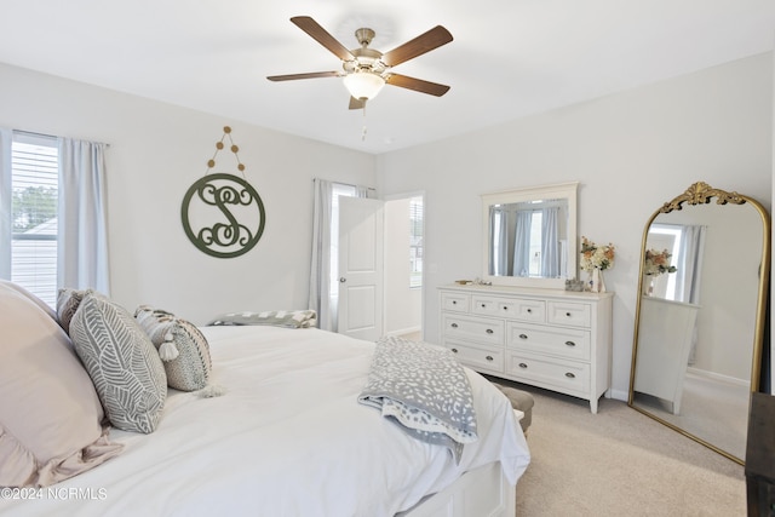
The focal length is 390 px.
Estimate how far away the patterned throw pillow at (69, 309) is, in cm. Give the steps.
Endpoints: (84, 290), (65, 331)
True size: about 16.1 cm
Size in the image = sqrt((84 - 65)^2 + (331 - 290)^2) = 45 px
Distance = focal length * true size / size in the image = 390 * 16.1 / 45 = 139.5 cm
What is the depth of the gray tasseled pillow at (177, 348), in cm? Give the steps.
Endpoints: (152, 307), (194, 392)
True size: about 36.2 cm
Size in the image = sqrt((194 - 152)^2 + (392 - 307)^2) = 95 px
Distance = focal length * true size / size in the image = 390 * 36.2 / 95 = 148.6 cm
